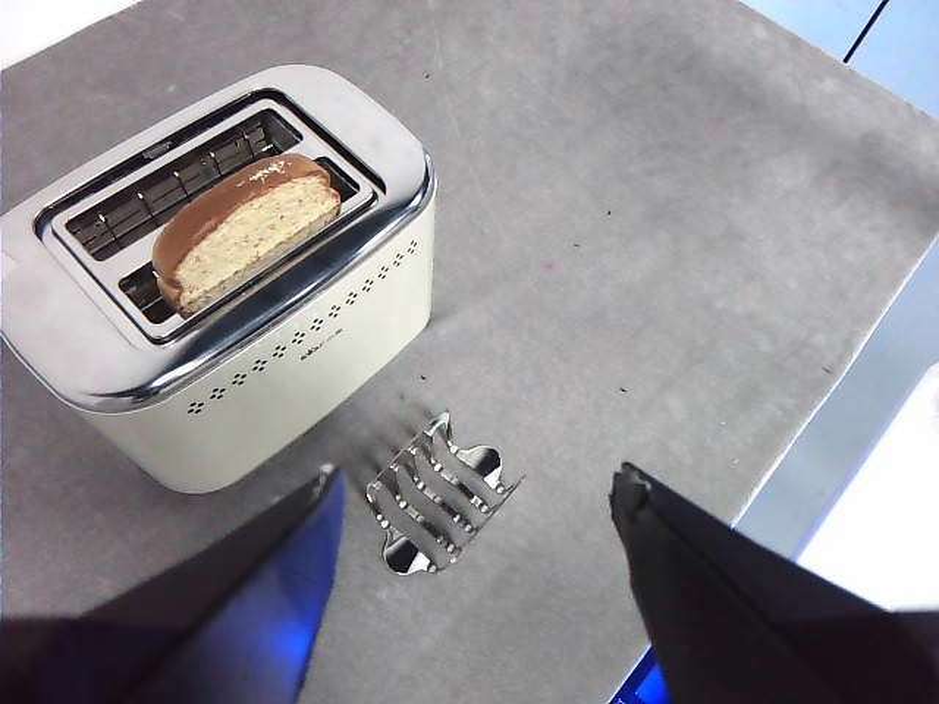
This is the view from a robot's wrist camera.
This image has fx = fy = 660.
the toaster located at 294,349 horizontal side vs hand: left
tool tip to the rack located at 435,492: 15.0 inches
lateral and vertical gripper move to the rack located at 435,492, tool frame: left 1.4 inches; down 8.0 inches
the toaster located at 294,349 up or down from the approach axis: down
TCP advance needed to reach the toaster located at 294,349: 10.1 inches
